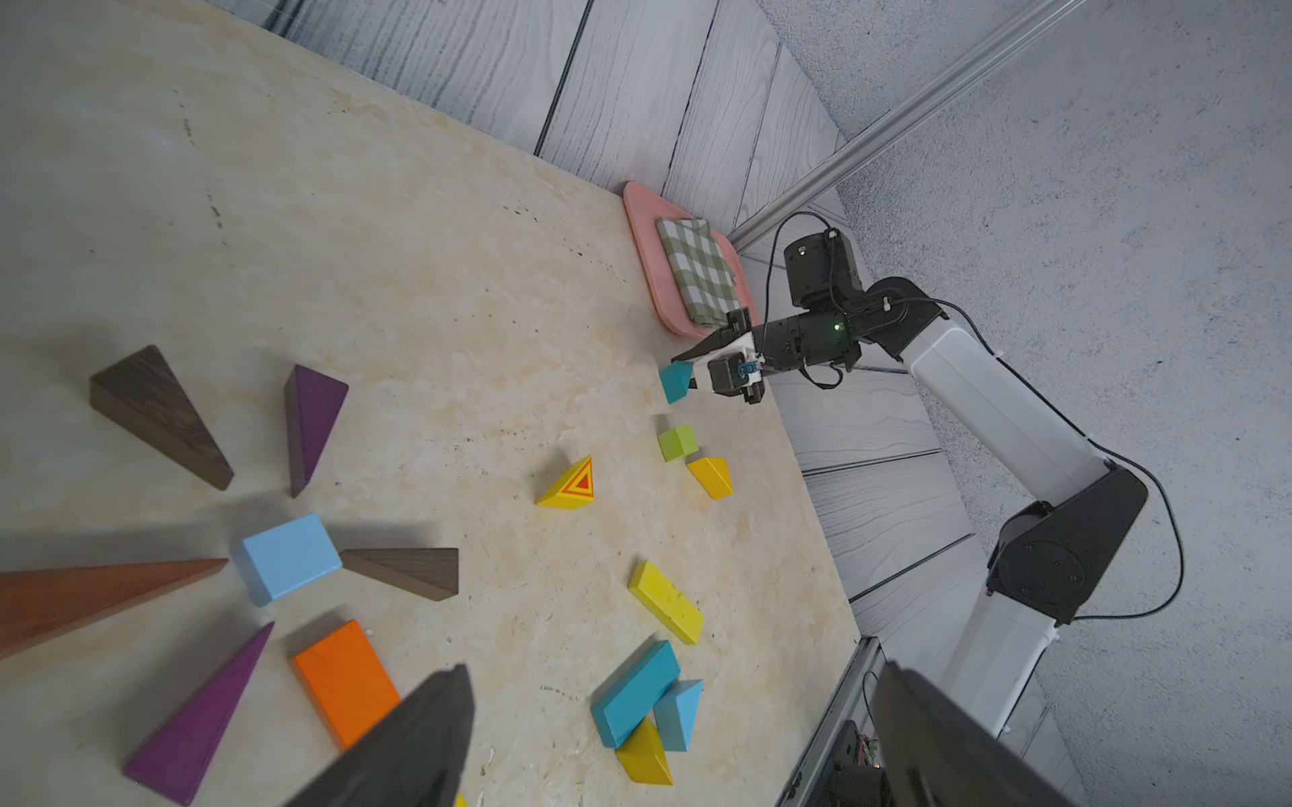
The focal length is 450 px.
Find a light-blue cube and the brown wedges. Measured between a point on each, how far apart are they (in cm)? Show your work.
Light-blue cube: at (286, 557), depth ≈ 21.2 cm
Brown wedges: at (157, 412), depth ≈ 19.6 cm
Offset across the image ≈ 7.6 cm
Depth offset = 21.2 - 19.6 = 1.6 cm
Straight-line distance = √(offset across the image² + depth offset²) = √(7.6² + 1.6²) = 7.8 cm
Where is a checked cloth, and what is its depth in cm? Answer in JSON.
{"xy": [696, 270], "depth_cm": 69.2}
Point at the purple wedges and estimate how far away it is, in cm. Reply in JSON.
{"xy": [312, 419], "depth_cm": 24.1}
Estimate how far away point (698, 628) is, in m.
0.439
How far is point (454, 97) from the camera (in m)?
0.433
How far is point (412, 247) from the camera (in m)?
0.353
